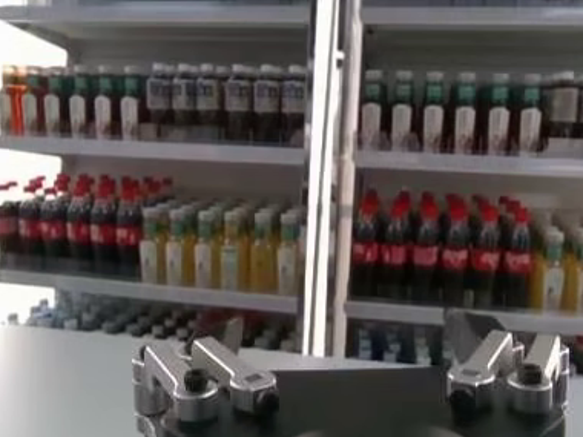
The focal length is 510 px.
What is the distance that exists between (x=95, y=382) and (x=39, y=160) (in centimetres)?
149.8

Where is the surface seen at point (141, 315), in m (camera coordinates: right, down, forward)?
(-0.437, 0.284, 1.543)

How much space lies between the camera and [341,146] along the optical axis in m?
1.18

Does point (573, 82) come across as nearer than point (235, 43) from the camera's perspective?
Yes

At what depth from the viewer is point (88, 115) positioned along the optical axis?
138.0 centimetres

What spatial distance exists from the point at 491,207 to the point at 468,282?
0.631 feet

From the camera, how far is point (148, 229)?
133.3cm

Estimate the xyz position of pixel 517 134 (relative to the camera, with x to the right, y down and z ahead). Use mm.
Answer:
(524, -195, 1134)

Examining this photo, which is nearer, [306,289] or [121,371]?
[121,371]

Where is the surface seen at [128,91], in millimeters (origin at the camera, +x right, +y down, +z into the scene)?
(-418, -328, 1344)

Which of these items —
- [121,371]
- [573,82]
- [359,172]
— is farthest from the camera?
[359,172]

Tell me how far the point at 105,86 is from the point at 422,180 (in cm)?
90.3

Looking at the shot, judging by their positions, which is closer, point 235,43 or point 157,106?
point 157,106

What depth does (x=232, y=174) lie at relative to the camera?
5.271 feet

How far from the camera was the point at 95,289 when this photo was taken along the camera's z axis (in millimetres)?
1359

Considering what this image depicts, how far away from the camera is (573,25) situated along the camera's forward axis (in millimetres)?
1086

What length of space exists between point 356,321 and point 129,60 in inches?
42.88

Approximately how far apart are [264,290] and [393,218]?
1.197ft

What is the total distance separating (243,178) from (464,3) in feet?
2.64

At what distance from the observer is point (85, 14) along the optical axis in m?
1.35

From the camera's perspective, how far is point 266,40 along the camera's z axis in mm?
1478

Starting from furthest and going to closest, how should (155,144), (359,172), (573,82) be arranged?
(359,172) → (155,144) → (573,82)

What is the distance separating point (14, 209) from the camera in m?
1.42
